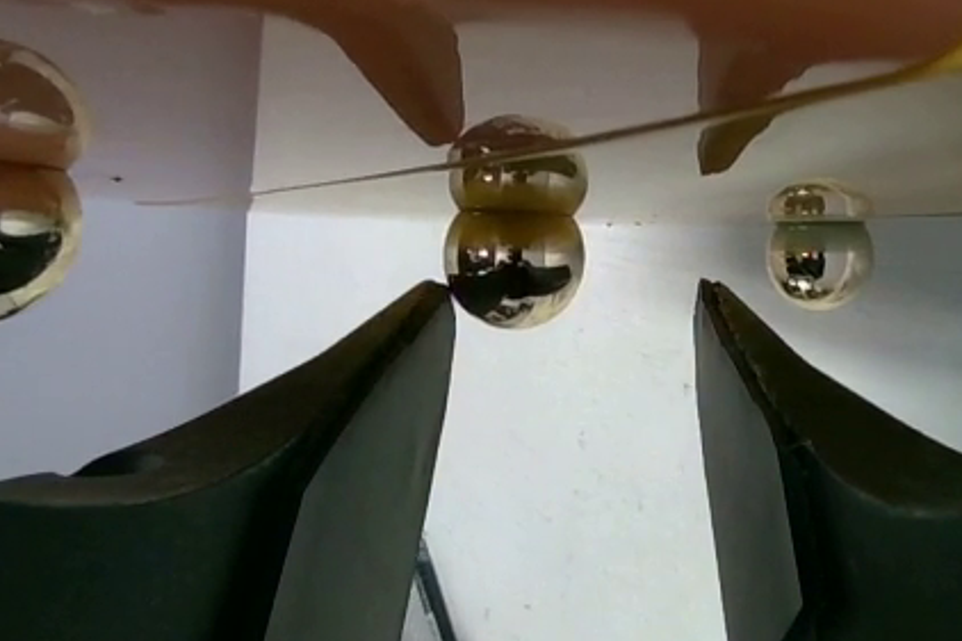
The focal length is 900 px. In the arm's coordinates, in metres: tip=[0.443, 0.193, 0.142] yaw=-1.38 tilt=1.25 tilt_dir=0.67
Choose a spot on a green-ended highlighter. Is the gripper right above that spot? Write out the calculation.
Green-ended highlighter: at (436, 603)
Going straight down, the gripper lands at: (573, 304)
Offset right in the image ≈ -0.315 m
Offset up in the image ≈ -0.154 m
Image right, in the arm's axes = (cos(yaw), sin(yaw)) = (cos(-1.38), sin(-1.38)) = (0.190, -0.982)
Image up, in the arm's axes = (-sin(yaw), cos(yaw)) = (0.982, 0.190)
Move = offset right × image right + offset up × image up = -0.315 × (0.190, -0.982) + (-0.154) × (0.982, 0.190) = (-0.211, 0.280) m
Target = tip + move = (0.443, 0.193) + (-0.211, 0.280) = (0.232, 0.473) m
Distance to move = √((-0.211)² + 0.280²) = 0.351 m
Lined up (within 0.02 m)? 0.351 ≥ 0.02, so no
